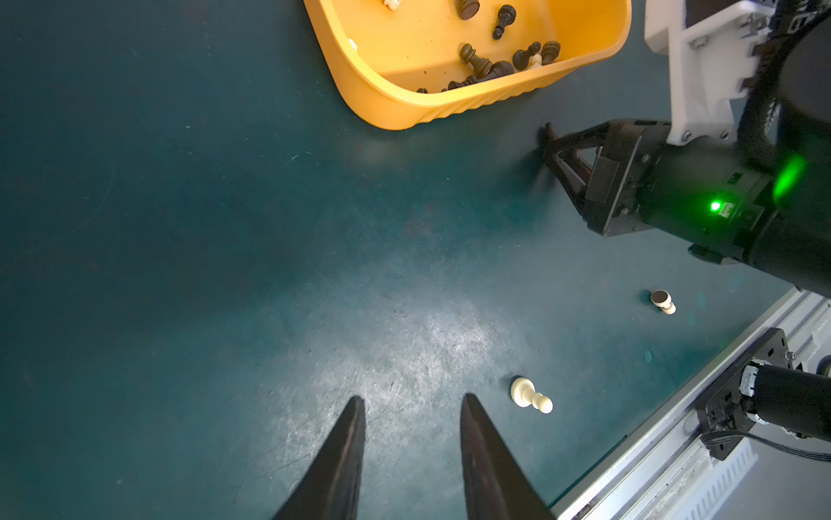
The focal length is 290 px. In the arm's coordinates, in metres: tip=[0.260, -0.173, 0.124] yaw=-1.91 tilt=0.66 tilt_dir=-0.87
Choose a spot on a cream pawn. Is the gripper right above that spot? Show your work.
Cream pawn: at (530, 398)
Spot straight below the gripper: (353, 346)
Error right in the picture ≈ 0.138 m
Error up in the picture ≈ -0.047 m
Picture right, in the arm's axes = (cos(yaw), sin(yaw)) = (cos(-1.91), sin(-1.91)) = (-0.333, -0.943)
Picture up, in the arm's axes = (-sin(yaw), cos(yaw)) = (0.943, -0.333)
Move = error right · picture right + error up · picture up = 0.138 · (-0.333, -0.943) + (-0.047) · (0.943, -0.333) = (-0.090, -0.114) m
New position = tip + move = (0.260, -0.173) + (-0.090, -0.114) = (0.170, -0.287) m
Length of the move = √((-0.090)² + (-0.114)²) = 0.145 m
Lined up (within 0.02 m)? 0.145 ≥ 0.02, so no
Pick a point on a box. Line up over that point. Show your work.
Box: at (405, 108)
Spot straight below the gripper: (353, 346)
Error right in the picture ≈ 0.019 m
Error up in the picture ≈ 0.135 m
Picture right, in the arm's axes = (cos(yaw), sin(yaw)) = (cos(-1.91), sin(-1.91)) = (-0.333, -0.943)
Picture up, in the arm's axes = (-sin(yaw), cos(yaw)) = (0.943, -0.333)
Move = error right · picture right + error up · picture up = 0.019 · (-0.333, -0.943) + 0.135 · (0.943, -0.333) = (0.121, -0.063) m
New position = tip + move = (0.260, -0.173) + (0.121, -0.063) = (0.381, -0.236) m
Length of the move = √(0.121² + (-0.063)²) = 0.136 m
Lined up already (within 0.02 m)? 0.136 ≥ 0.02, so no
